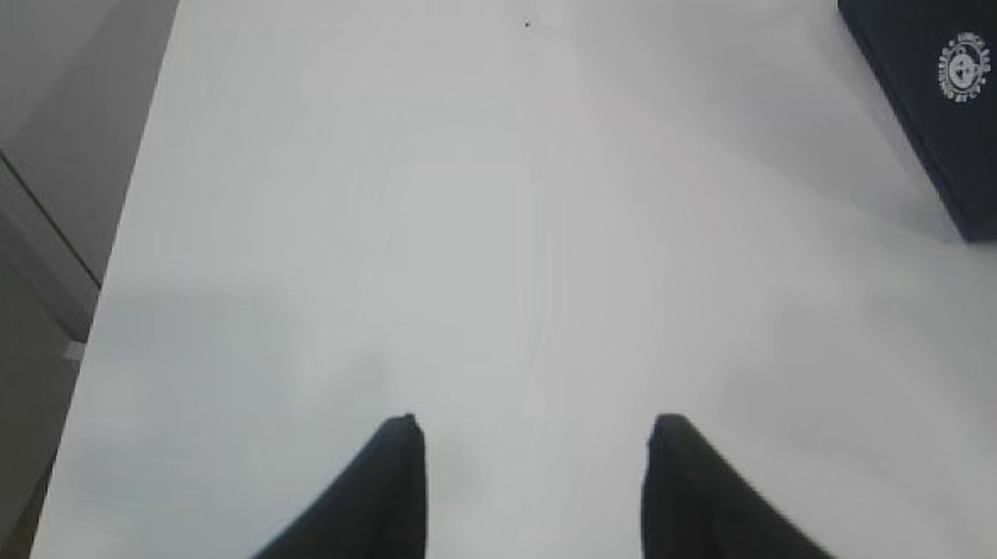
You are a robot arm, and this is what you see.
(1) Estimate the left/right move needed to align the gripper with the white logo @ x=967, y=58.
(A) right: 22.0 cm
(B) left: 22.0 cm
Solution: (A) right: 22.0 cm
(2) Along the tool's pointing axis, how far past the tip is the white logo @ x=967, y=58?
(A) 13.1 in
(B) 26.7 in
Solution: (A) 13.1 in
